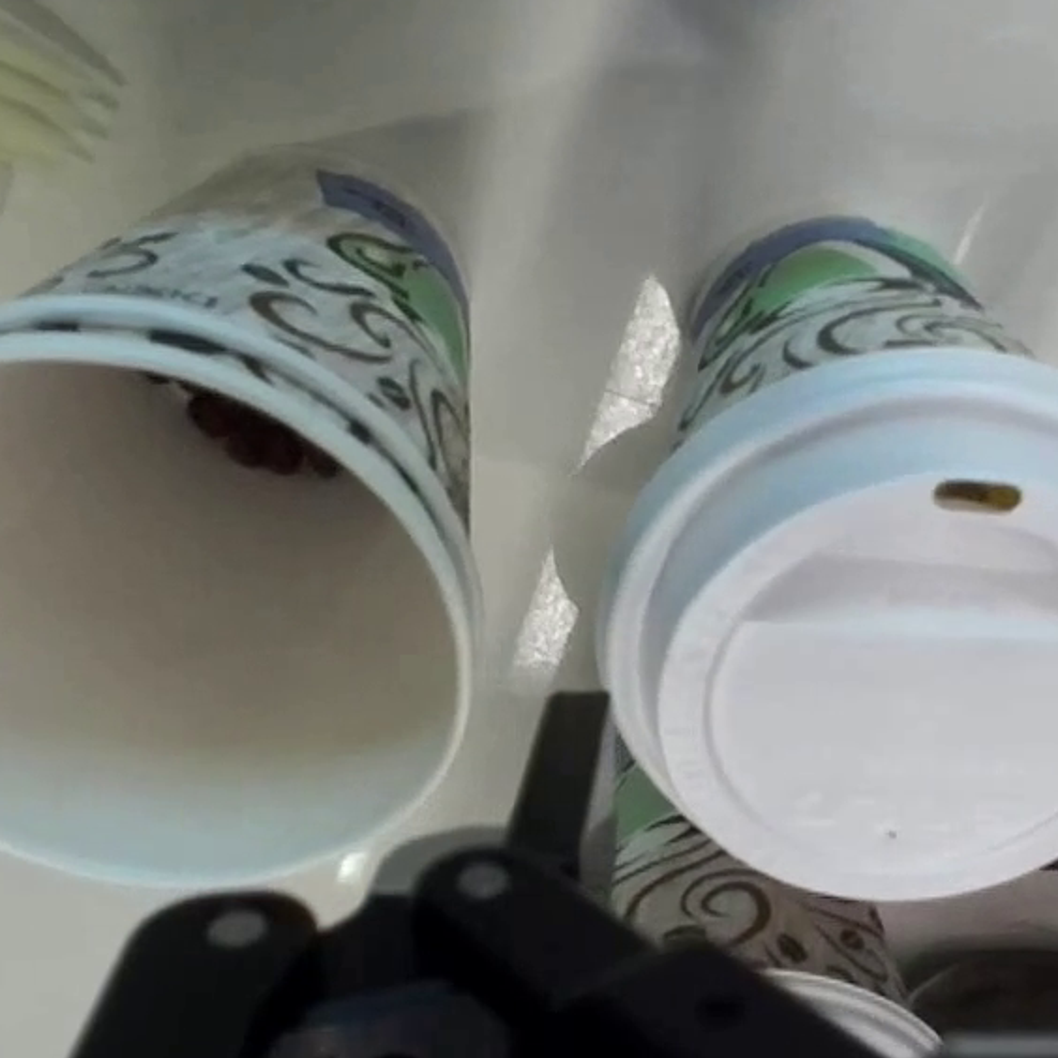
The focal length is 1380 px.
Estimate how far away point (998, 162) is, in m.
0.29
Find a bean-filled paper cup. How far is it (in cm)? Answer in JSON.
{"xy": [128, 561], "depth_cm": 23.9}
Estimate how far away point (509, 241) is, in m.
0.29
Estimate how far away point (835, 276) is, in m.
0.24
